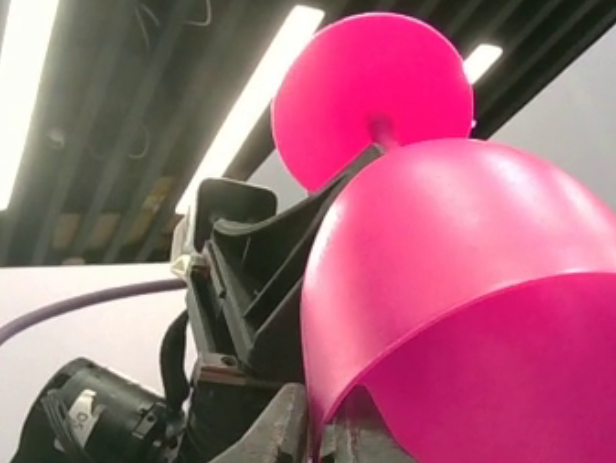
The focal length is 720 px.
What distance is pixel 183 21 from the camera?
8.273 feet

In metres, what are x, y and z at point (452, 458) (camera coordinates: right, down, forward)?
(0.034, 0.053, 0.161)

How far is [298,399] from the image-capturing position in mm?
133

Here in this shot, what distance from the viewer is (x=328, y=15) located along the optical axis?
276.9 centimetres

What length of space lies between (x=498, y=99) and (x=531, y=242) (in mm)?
3458

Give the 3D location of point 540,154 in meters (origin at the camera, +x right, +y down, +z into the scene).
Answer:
(0.272, -0.089, 0.840)

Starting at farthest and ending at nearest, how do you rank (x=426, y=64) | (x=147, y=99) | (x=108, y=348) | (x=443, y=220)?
(x=147, y=99), (x=108, y=348), (x=426, y=64), (x=443, y=220)

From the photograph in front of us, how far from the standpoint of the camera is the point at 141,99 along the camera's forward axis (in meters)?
2.725

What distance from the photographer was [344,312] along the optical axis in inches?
5.28

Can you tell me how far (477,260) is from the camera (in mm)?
120

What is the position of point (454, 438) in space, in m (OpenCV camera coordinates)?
(0.035, 0.049, 0.164)

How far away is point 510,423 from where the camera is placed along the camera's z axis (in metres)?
0.166

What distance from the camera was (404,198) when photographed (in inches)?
5.72

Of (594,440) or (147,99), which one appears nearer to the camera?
(594,440)

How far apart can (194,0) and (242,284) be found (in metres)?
2.370

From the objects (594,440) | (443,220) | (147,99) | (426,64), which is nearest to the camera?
(443,220)

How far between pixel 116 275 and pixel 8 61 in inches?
66.36

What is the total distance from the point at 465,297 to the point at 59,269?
2.754 feet

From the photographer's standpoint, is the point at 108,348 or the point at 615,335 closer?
the point at 615,335

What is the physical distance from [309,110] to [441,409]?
145 millimetres

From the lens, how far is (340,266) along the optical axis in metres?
0.143

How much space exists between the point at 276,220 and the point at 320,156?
0.030m

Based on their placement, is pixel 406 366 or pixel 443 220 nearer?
pixel 443 220
